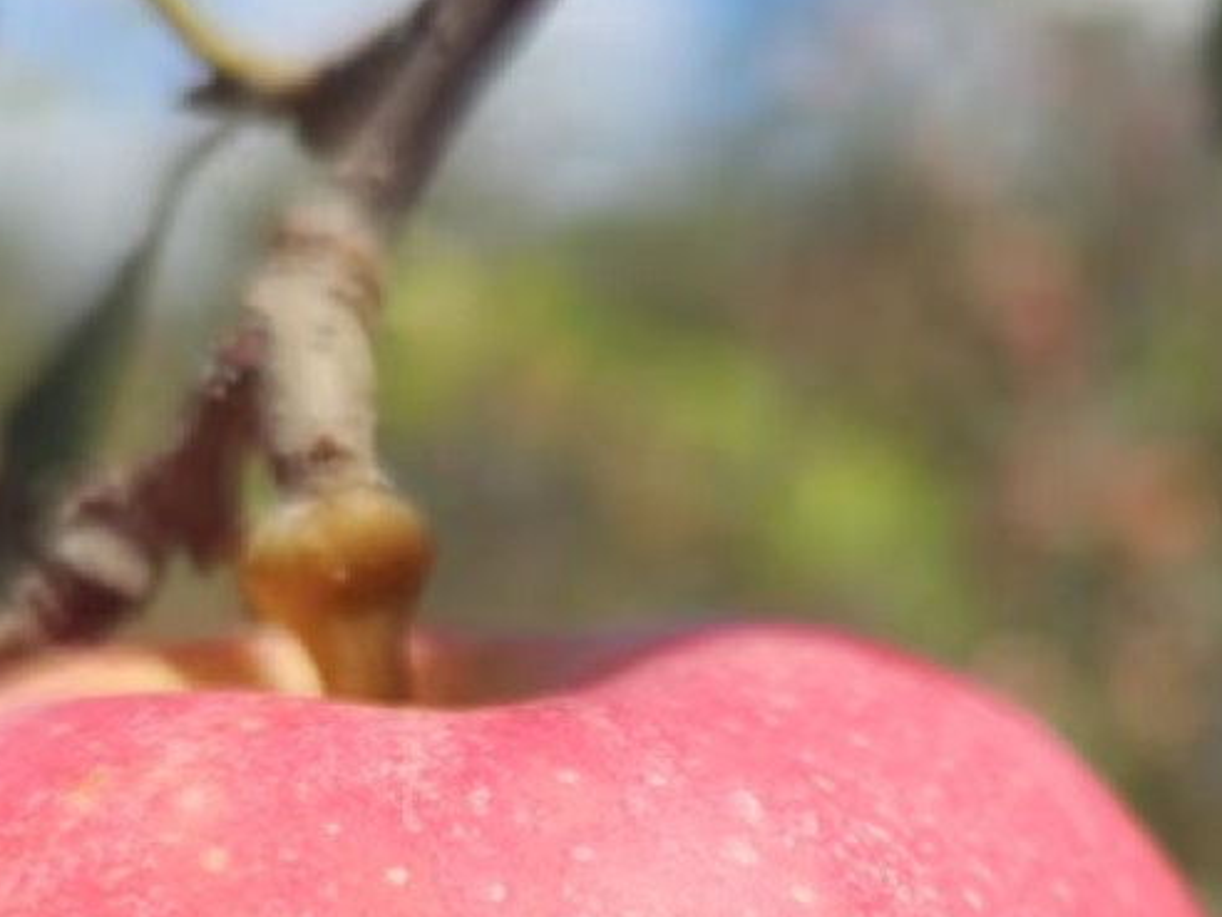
[INFO] the apple stem located at column 329, row 460 len: 0.9 inches
[INFO] the apple stem located at column 329, row 460 camera depth: 8.0 inches
